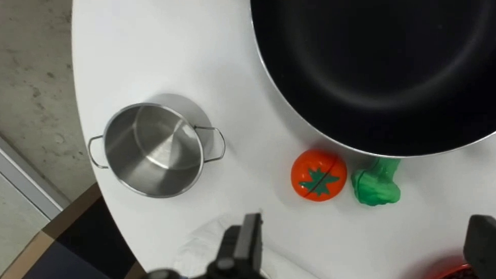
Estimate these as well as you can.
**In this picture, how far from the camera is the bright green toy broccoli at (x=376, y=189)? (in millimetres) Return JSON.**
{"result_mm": 381}

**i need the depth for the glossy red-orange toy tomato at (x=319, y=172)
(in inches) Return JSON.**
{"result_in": 15}

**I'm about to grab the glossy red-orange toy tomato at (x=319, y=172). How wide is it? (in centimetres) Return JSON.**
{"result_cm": 6}

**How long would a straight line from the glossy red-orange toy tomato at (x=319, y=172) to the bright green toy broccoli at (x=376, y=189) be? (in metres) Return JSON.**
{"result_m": 0.06}

